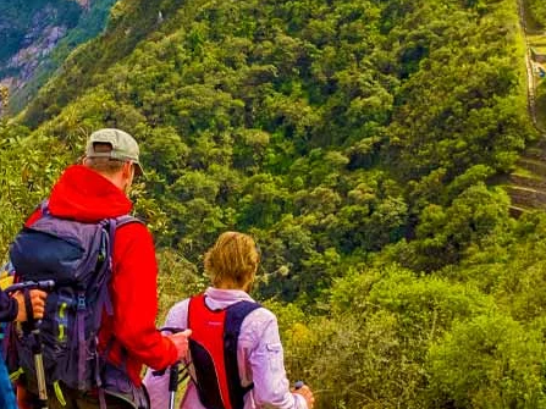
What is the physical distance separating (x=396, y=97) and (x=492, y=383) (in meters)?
38.1

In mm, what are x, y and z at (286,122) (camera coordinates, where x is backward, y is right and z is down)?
(-50388, 422, -3168)

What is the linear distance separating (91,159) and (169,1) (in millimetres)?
61627

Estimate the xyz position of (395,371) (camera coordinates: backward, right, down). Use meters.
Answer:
(-10.97, 0.99, 1.40)

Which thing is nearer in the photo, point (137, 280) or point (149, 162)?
point (137, 280)

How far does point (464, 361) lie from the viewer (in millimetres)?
11554

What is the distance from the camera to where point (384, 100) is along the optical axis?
48.5 meters

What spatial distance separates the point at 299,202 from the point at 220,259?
38.6 m

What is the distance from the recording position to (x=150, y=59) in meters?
54.5

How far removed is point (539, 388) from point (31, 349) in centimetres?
933

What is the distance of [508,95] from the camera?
4303 cm

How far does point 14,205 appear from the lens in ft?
22.9

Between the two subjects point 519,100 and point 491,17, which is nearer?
point 519,100

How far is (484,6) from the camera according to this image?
2064 inches

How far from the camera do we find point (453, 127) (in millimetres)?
43084

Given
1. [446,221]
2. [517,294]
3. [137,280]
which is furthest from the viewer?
[446,221]

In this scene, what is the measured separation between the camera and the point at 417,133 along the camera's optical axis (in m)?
44.5

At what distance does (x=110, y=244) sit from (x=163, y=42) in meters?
53.5

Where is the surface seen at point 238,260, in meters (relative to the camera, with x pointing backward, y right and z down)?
(-3.46, -0.10, 0.15)

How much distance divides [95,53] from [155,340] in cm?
6140

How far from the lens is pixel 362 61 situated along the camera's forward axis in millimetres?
52708

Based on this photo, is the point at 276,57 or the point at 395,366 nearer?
the point at 395,366

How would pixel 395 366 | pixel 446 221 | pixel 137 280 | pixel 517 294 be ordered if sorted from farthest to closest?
pixel 446 221 → pixel 517 294 → pixel 395 366 → pixel 137 280
